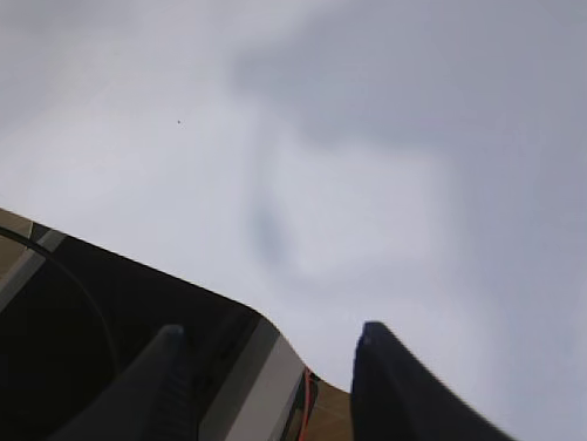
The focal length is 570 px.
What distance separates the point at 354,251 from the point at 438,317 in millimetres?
56

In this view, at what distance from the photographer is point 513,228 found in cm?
29.4

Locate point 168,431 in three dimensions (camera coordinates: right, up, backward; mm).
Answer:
(-21, -35, -97)

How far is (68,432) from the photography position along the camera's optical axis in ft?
0.259

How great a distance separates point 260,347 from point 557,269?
40.6 centimetres

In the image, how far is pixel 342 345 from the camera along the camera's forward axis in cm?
31.7

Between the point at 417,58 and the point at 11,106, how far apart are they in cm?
21.9

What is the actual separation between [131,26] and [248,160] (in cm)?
9.2

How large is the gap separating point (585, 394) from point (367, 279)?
0.410 ft

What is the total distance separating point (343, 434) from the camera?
1226mm

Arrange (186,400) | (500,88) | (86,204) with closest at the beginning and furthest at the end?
(186,400), (500,88), (86,204)

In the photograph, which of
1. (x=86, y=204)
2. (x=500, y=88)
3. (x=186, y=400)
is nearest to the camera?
(x=186, y=400)

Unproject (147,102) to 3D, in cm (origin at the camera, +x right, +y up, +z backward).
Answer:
(-7.8, 6.3, -30.4)

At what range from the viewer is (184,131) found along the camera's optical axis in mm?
305

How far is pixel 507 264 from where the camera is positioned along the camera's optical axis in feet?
0.976

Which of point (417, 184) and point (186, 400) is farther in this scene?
point (417, 184)

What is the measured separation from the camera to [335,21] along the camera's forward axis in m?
0.287

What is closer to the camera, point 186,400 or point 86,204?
point 186,400

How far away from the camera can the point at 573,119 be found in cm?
28.3

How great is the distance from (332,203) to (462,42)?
10.0 centimetres

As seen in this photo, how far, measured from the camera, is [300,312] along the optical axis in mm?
316

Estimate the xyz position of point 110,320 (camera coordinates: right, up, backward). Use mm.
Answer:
(-183, -100, -570)
